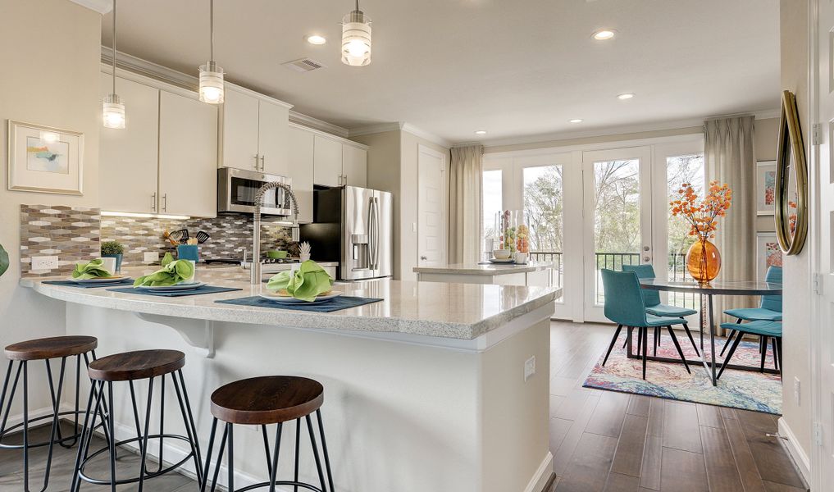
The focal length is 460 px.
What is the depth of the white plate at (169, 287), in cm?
189.9
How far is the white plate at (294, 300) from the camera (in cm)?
153.3
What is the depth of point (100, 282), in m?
2.24
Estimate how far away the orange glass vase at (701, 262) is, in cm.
361.3
